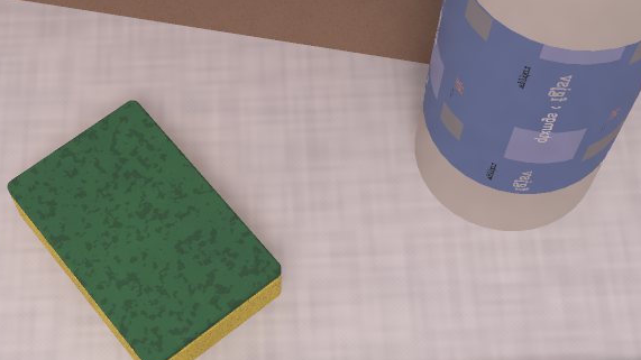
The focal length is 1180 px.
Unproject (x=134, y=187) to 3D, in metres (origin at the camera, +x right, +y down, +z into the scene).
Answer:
(-0.085, 0.004, 0.533)

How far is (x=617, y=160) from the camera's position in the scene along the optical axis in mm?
580

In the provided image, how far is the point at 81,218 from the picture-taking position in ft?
1.72

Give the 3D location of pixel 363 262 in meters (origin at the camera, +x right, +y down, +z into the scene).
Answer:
(0.020, 0.039, 0.552)

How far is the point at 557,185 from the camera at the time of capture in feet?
1.71

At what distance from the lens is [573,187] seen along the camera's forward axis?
53.4 centimetres

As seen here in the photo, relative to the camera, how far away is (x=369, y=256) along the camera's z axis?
55.4 centimetres

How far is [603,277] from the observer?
552 mm

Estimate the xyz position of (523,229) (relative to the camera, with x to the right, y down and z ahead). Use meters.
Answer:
(0.095, 0.023, 0.561)

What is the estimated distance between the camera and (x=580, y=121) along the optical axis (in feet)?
1.54

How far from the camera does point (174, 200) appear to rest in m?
0.53

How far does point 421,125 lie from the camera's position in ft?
1.81
